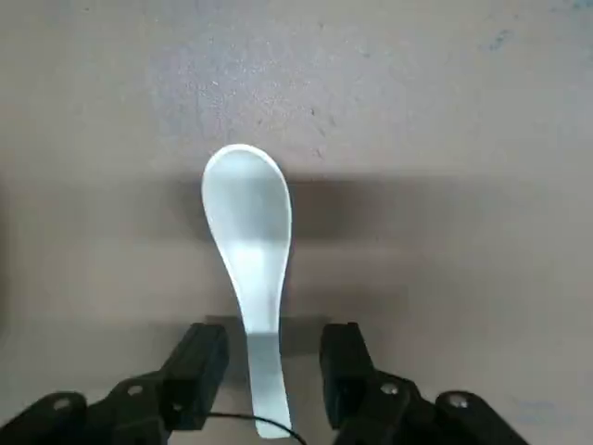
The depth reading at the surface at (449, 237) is sixteen centimetres.
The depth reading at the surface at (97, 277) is seventeen centimetres.
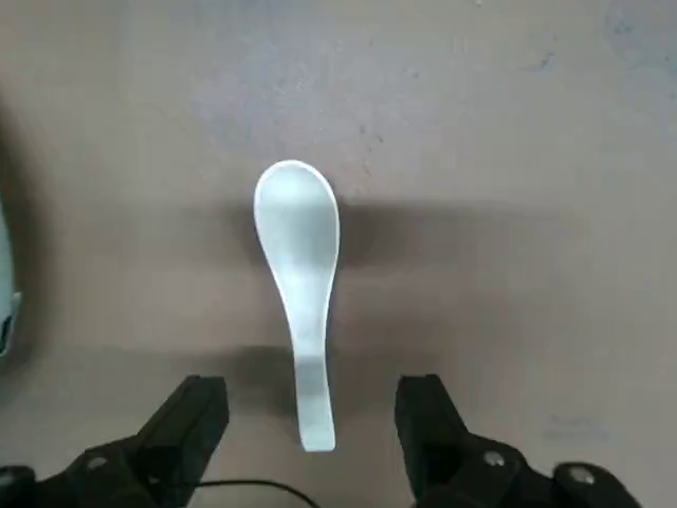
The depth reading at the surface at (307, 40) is seventeen centimetres.
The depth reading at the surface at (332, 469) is twenty-two centimetres.
